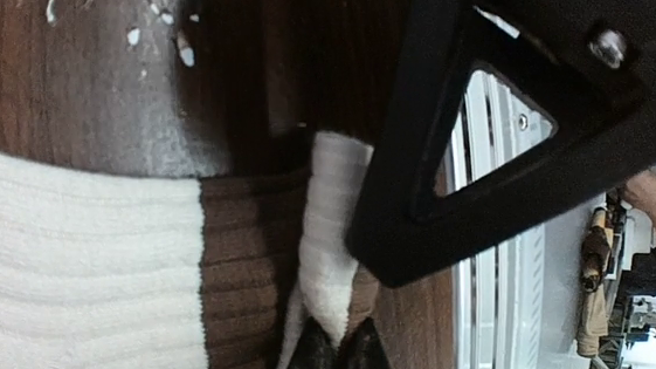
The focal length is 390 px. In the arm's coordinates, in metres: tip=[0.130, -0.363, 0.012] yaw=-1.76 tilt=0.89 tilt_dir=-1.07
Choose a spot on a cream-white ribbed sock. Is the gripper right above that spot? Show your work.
Cream-white ribbed sock: at (76, 274)
Going straight down, the gripper lands at: (313, 324)
Gap right in the image ≈ -0.061 m
Gap up in the image ≈ 0.023 m
Image right, in the arm's axes = (cos(yaw), sin(yaw)) = (cos(-1.76), sin(-1.76)) = (-0.188, -0.982)
Image up, in the arm's axes = (-sin(yaw), cos(yaw)) = (0.982, -0.188)
Move = gap right · image right + gap up · image up = -0.061 · (-0.188, -0.982) + 0.023 · (0.982, -0.188) = (0.034, 0.056) m
Target = tip + move = (0.130, -0.363) + (0.034, 0.056) = (0.164, -0.307) m
Distance to move = √(0.034² + 0.056²) = 0.066 m
Lined up (within 0.02 m)? 0.066 ≥ 0.02, so no
